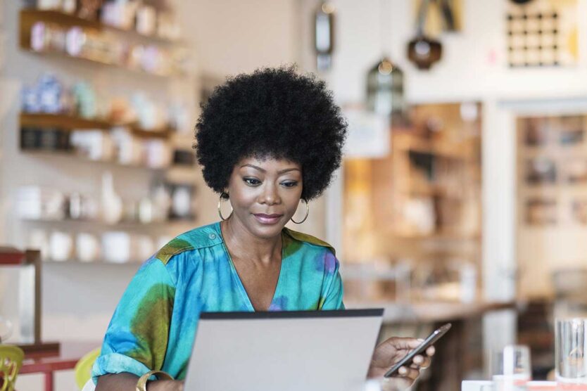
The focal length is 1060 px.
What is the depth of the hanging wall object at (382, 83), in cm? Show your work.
Edge pixels: (385, 57), (385, 115)
Actual size ≈ 35.4 cm
Size in pixels = 115 - 57 = 58 px
Depth = focal length * actual size / size in pixels = 1060 * 35.4 / 58 = 647.0 cm
